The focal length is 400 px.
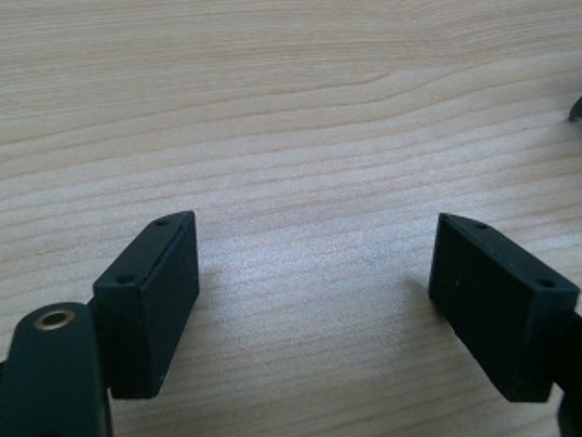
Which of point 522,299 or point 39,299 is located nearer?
point 522,299

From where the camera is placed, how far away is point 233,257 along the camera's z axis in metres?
0.116

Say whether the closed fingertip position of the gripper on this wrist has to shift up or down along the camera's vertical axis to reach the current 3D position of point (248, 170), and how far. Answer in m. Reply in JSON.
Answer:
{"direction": "up", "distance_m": 0.023}

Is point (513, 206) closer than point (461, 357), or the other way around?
point (461, 357)

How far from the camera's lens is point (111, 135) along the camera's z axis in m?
0.135

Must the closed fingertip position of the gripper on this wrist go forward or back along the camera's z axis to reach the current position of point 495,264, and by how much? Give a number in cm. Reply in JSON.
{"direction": "back", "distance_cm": 4.1}

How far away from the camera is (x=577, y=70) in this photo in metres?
0.157

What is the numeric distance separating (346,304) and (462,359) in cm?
3.3

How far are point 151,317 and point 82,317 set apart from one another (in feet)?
0.035

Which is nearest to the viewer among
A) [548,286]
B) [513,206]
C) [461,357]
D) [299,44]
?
[548,286]

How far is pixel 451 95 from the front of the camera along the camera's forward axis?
5.85 inches

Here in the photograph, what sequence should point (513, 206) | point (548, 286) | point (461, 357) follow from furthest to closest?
point (513, 206) > point (461, 357) > point (548, 286)

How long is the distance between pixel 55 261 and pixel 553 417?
133 millimetres

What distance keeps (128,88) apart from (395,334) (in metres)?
0.126

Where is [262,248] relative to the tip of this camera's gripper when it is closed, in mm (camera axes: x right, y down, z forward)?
(-14, 1, 3)

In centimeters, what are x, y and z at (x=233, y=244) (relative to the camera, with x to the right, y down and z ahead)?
(-1.7, 0.8, 11.7)

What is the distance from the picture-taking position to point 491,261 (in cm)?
7.4

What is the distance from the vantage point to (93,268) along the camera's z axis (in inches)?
4.43

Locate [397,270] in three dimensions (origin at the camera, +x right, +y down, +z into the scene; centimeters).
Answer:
(3.1, 1.5, 11.5)

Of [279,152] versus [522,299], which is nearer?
[522,299]

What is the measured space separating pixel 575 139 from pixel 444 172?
0.051 metres

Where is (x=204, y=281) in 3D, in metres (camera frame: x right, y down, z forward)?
(-0.025, 0.018, 0.112)

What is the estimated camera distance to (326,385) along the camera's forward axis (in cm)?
10.0

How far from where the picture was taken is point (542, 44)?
0.164 meters

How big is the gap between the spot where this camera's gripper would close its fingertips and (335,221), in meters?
0.013

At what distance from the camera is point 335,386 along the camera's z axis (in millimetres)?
100

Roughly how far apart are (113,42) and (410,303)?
0.149m
